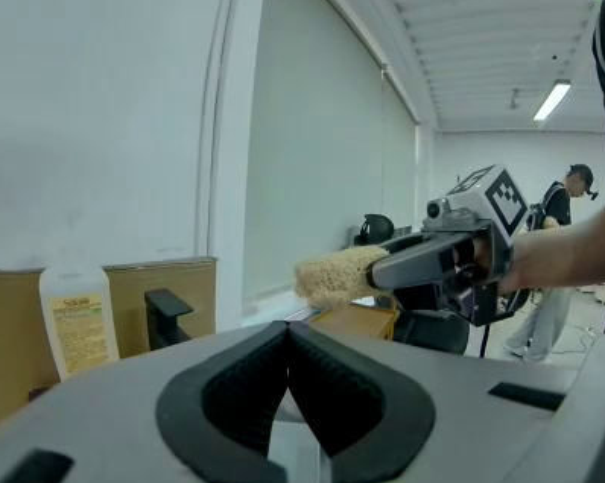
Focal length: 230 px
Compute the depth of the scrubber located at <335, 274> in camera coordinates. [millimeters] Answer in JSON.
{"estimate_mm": 196}

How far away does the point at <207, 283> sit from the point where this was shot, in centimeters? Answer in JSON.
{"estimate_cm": 49.8}

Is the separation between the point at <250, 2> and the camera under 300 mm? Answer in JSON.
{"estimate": false}

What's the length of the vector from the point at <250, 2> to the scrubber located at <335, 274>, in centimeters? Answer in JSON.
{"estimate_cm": 79.8}

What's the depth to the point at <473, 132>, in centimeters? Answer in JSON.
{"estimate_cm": 336.9}

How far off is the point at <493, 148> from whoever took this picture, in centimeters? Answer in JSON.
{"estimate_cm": 319.8}

